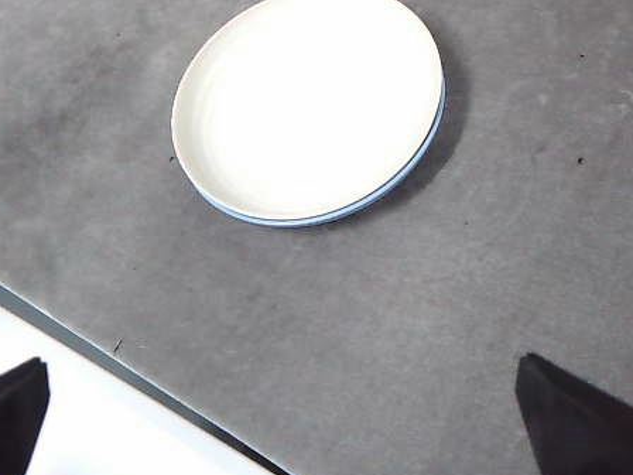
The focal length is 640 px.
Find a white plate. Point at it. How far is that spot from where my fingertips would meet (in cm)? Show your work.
Where the fingertips would meet: at (287, 375), depth ~ 12.3 cm
White plate: at (307, 105), depth ~ 48.5 cm
Ahead = object depth - fingertip depth = 48.5 - 12.3 = 36.2 cm
Right of the fingertips ~ 1.8 cm
Down from the fingertips ~ -11.9 cm
Total distance = sqrt(ahead**2 + right**2 + down**2) = sqrt(36.2**2 + 1.8**2 + (-11.9)**2) = 38.1 cm
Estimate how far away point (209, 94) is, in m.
0.508
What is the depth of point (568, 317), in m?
0.359
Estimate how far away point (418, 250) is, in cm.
40.6
